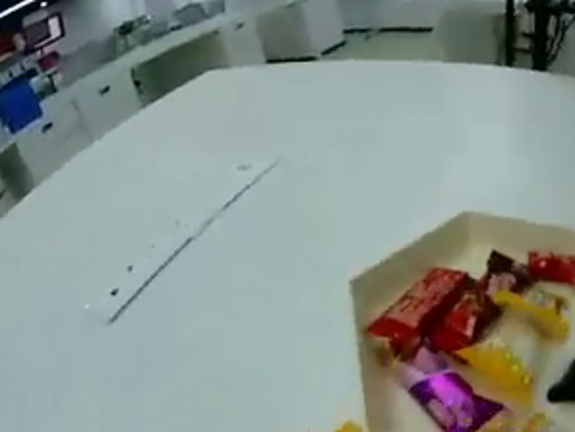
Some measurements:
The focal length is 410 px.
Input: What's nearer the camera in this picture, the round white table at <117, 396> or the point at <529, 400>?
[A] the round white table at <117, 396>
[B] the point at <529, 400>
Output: [B]
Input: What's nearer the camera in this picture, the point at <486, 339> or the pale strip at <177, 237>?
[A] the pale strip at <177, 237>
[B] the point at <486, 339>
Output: [B]
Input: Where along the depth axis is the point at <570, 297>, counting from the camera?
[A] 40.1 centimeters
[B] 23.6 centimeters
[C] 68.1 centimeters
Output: [B]
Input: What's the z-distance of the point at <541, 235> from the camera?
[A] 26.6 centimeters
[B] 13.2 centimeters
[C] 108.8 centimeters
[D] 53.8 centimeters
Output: [A]
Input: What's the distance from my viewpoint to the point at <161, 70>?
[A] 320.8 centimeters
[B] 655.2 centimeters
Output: [A]
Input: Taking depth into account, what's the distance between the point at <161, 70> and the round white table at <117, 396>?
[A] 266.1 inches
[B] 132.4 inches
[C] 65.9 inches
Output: [B]
